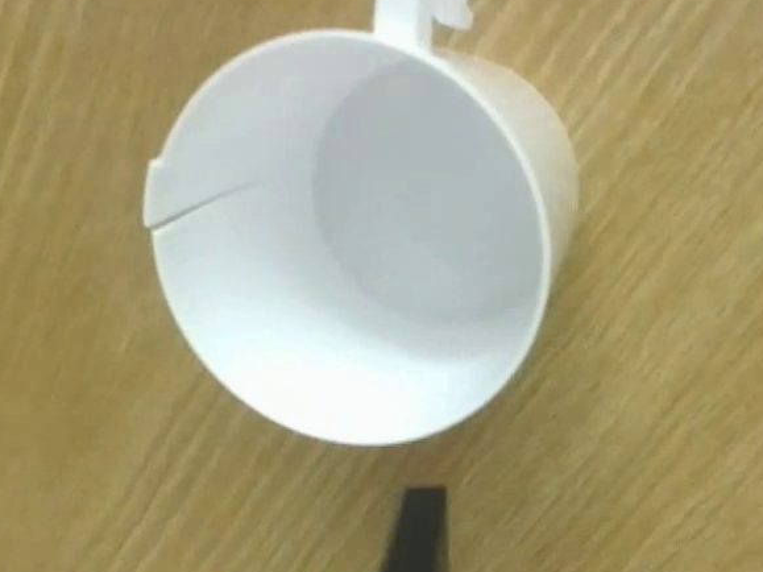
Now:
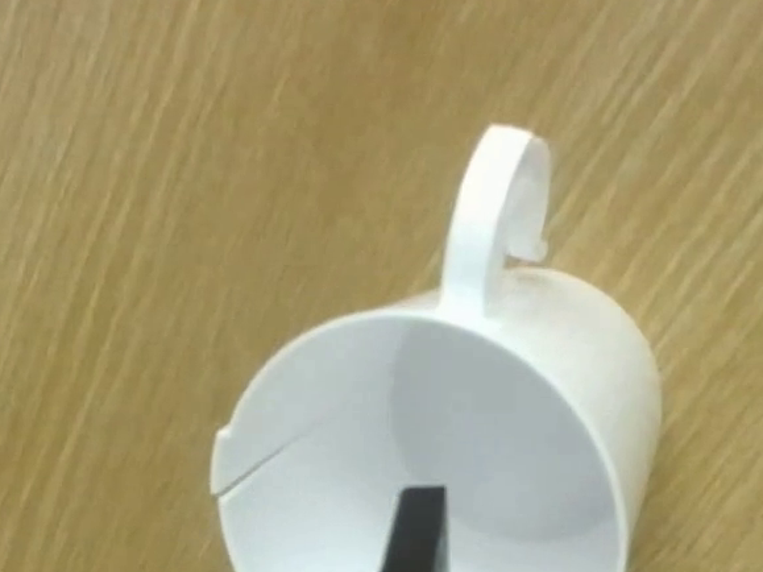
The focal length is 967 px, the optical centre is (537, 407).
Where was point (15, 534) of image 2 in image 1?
out of view
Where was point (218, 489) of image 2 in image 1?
[151, 222]
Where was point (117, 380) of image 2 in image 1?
[28, 171]
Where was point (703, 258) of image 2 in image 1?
[621, 45]
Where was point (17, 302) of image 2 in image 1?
out of view
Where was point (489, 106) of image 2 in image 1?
out of view
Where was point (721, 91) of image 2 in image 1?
out of view
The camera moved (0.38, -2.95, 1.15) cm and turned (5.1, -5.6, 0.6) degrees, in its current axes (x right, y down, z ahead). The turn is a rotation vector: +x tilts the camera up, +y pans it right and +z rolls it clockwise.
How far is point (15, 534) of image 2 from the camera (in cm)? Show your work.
Same point in image 1: out of view, so can't triangulate
Estimated depth ≈ 27.7 cm
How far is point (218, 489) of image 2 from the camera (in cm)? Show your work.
Same point in image 1: (151, 222)
Lens distortion: small
With the camera's turn undone = (151, 222) rotated by (-5.1, 5.6, -0.6) degrees = (259, 318)
Parallax in y = 318 - 489 = -171 px
Pixels from centre = 318 - 407 = -89 px
Depth = (focal length · move down - pixels from centre · move ahead) / parallax = (967 · (-2.95) - (-89) · 1.15) / (-171) = (-2852.65 - (-102.35)) / (-171) = -2750.3 / (-171) = 16.1 cm
